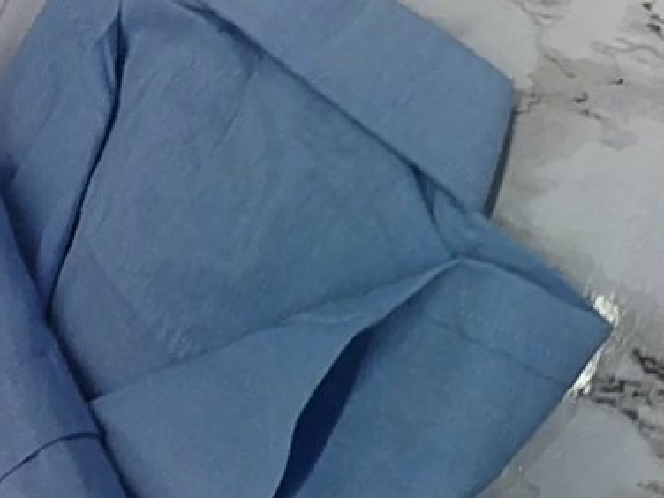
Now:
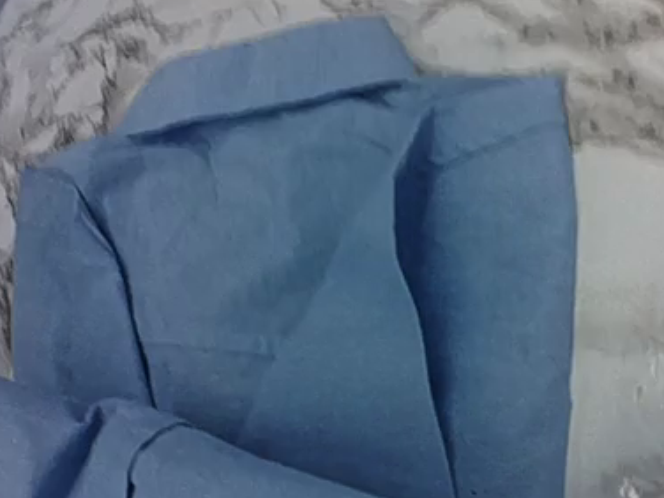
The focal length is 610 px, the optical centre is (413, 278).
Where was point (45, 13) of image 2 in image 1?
out of view
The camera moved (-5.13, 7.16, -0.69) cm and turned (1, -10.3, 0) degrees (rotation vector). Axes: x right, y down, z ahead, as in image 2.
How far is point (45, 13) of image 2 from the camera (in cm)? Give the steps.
Same point in image 1: out of view, so can't triangulate
Depth by eye ≈ 40.6 cm
